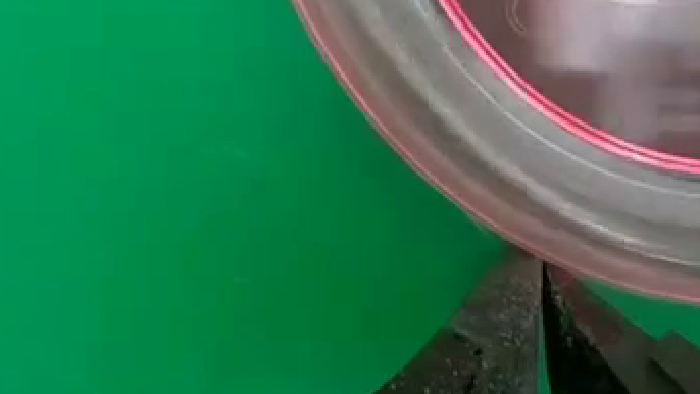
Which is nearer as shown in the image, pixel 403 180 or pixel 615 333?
pixel 615 333

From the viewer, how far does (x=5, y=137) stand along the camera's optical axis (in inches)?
4.46

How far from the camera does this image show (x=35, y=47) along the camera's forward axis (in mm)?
111

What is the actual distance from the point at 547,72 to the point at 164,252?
70 mm

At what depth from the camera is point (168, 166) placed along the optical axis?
0.366ft

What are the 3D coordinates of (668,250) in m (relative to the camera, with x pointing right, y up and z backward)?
(0.056, -0.010, -0.110)

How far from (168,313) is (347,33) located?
0.176 ft

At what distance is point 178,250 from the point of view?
11.3cm

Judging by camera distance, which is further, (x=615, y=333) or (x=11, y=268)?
(x=11, y=268)

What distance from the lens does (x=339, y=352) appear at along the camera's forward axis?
11.3 centimetres

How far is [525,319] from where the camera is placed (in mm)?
77

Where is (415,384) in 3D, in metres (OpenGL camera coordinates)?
(0.006, -0.018, -0.064)

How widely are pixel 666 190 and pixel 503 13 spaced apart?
0.138ft

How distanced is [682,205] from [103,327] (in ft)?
0.32

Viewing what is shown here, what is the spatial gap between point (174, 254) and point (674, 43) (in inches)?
3.56

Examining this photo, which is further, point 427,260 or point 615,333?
point 427,260

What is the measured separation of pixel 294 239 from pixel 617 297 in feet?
0.18

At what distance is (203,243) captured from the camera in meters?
0.11

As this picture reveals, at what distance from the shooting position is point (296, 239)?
0.369ft

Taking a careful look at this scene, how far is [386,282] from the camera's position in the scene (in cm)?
11.1

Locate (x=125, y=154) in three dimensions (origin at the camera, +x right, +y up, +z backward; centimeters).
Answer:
(-3.5, 0.7, -11.1)
